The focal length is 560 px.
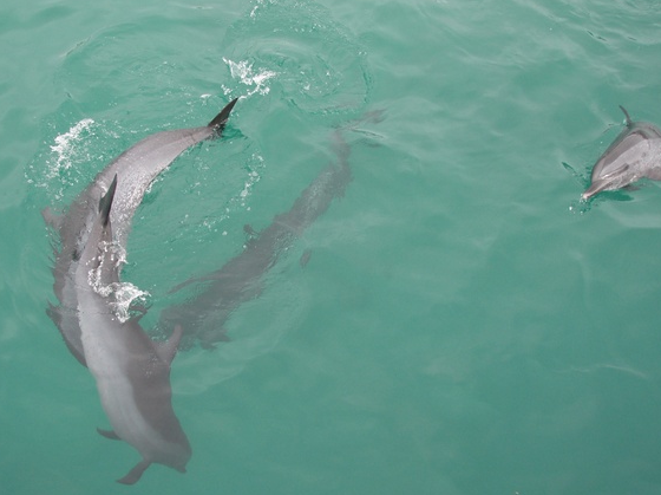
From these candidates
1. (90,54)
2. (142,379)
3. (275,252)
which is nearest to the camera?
(142,379)

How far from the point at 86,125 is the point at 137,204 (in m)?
2.11

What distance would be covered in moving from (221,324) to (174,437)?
136cm

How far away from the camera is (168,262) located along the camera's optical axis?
6.76m

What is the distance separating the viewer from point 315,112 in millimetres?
8478

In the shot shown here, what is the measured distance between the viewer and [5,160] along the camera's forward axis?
779cm

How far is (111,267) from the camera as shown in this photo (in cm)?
610

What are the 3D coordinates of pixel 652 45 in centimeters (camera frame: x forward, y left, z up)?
(964, -515, 325)

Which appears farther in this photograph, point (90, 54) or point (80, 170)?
point (90, 54)

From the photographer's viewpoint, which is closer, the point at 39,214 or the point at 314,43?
the point at 39,214

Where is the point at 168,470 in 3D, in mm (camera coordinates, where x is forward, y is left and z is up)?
(5671, 1685, -2310)

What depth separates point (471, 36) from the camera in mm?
9741

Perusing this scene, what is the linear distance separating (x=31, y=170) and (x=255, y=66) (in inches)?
146

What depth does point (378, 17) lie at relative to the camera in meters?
9.99

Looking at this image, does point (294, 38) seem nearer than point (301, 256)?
No

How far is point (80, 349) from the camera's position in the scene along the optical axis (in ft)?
19.1

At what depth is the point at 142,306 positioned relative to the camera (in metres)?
6.25

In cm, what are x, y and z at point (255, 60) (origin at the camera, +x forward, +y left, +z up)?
(901, 121, 297)

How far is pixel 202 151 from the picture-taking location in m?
7.74

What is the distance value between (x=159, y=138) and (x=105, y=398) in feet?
10.5

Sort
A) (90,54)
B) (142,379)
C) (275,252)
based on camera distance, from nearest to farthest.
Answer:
(142,379) < (275,252) < (90,54)

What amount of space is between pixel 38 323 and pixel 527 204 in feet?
20.5

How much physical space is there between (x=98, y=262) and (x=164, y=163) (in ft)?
5.22
